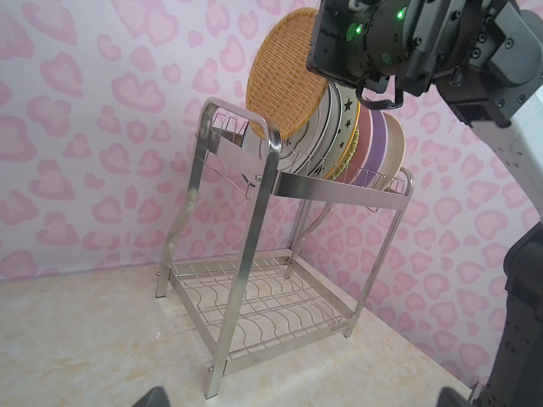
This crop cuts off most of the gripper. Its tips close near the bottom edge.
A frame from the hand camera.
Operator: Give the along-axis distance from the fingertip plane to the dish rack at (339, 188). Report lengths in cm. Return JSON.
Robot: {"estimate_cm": 35.7}
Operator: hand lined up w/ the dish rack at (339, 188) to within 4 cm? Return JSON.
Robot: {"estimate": false}
